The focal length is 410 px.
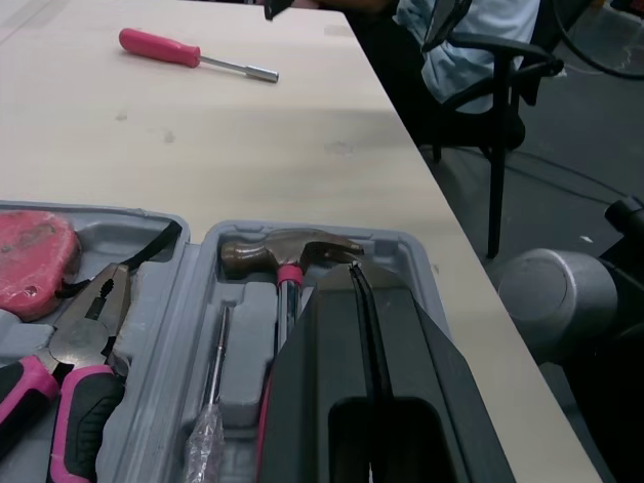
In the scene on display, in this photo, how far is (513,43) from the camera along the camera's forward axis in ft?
2.861

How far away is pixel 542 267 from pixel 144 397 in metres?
0.304

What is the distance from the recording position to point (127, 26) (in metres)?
0.474

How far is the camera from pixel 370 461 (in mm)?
63

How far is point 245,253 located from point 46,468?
0.113 metres

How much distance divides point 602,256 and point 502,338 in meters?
0.198

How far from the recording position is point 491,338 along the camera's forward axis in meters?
0.199

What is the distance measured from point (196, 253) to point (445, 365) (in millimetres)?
164

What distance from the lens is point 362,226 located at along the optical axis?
0.252 m

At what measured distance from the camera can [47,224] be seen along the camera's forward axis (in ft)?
0.661

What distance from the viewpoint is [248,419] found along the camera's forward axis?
0.498ft

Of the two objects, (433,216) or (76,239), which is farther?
(433,216)

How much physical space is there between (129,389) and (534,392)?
0.172m

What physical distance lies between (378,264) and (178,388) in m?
0.120

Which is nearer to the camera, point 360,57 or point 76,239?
point 76,239

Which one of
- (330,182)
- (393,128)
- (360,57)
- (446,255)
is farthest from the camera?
(360,57)

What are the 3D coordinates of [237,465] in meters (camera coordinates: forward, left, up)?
(0.139, 0.029, -0.078)

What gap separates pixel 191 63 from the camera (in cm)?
40.6

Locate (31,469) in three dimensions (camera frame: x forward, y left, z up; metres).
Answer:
(0.133, 0.096, -0.075)

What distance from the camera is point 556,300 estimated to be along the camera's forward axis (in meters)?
0.305

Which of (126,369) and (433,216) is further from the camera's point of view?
(433,216)

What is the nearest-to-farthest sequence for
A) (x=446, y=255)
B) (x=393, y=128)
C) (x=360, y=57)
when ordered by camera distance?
(x=446, y=255) → (x=393, y=128) → (x=360, y=57)

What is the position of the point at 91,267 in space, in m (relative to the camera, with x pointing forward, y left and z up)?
(0.205, 0.117, -0.013)
